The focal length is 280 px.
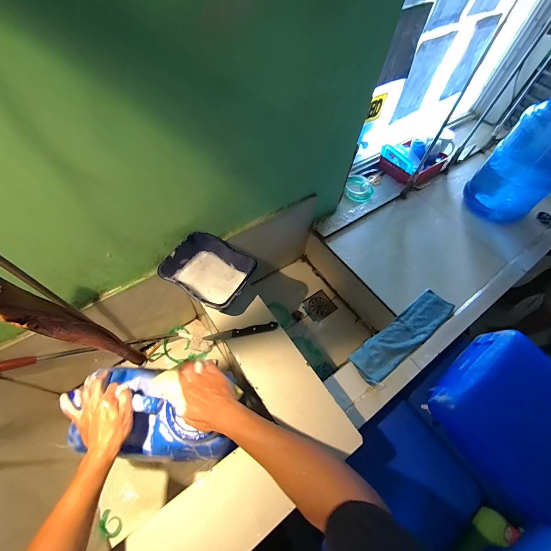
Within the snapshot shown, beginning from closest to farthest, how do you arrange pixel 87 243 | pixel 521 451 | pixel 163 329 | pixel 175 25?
pixel 175 25 → pixel 87 243 → pixel 521 451 → pixel 163 329

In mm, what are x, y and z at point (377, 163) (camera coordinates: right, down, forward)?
(485, -533, 1316)

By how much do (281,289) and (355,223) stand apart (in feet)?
1.310

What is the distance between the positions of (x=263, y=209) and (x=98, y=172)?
461 mm

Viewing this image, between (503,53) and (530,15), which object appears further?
(503,53)

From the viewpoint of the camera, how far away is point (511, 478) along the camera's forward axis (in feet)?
2.440

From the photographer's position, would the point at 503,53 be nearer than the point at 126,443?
No

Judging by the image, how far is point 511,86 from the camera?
1446mm

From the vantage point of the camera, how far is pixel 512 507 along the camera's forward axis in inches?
28.44

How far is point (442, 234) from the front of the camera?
1185 mm

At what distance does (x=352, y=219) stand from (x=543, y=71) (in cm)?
120.4

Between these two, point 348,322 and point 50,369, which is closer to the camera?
point 50,369

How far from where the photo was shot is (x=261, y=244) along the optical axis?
960 millimetres

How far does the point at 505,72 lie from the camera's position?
1435 mm

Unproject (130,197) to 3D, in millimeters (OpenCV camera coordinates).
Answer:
(-293, -158, 560)

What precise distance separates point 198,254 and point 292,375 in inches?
16.04

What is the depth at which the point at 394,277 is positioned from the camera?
0.988 meters

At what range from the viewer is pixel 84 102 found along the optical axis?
0.413m

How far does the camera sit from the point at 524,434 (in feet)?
2.470

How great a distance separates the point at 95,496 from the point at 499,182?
1.555 meters

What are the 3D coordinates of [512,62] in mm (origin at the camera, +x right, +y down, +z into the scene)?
(1195, -1071, 1398)

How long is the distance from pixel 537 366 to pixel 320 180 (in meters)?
0.822

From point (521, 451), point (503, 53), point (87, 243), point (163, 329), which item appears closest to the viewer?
point (87, 243)
